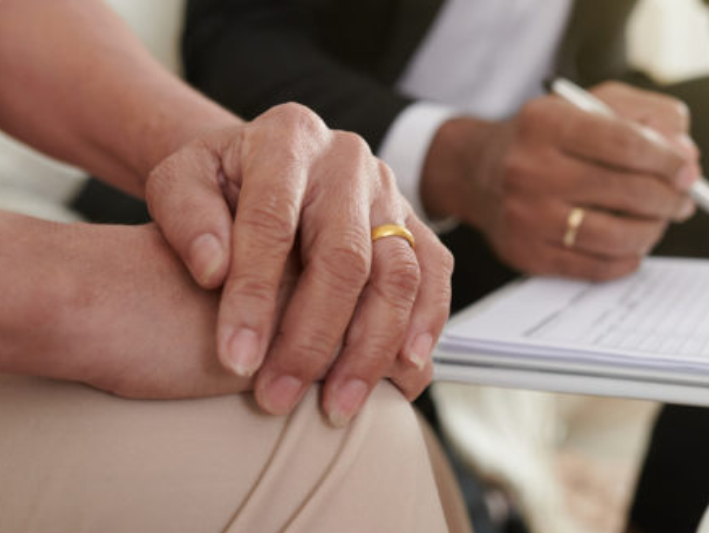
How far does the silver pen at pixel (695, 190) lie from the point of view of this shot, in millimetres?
Roughly 536 millimetres.
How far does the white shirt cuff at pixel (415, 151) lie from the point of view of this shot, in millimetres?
Roughly 593 millimetres.
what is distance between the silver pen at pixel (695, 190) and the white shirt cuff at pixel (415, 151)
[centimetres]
It's about 14.0 centimetres.
